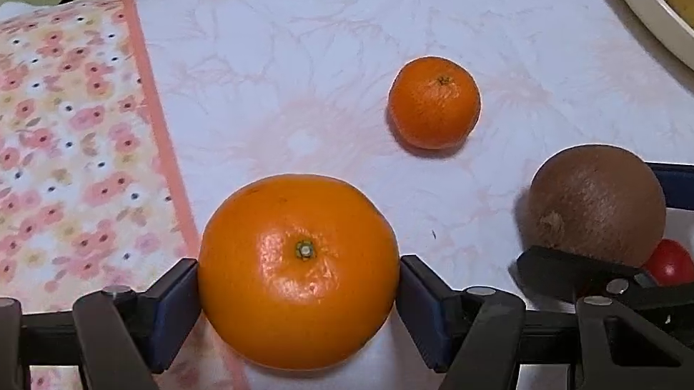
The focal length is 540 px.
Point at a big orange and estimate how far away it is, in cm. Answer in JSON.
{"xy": [299, 271], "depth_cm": 13.0}
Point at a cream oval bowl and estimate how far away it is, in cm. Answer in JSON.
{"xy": [677, 36], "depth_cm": 23.6}
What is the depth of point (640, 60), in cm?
25.6
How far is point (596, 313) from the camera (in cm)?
8.9
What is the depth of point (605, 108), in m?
0.235
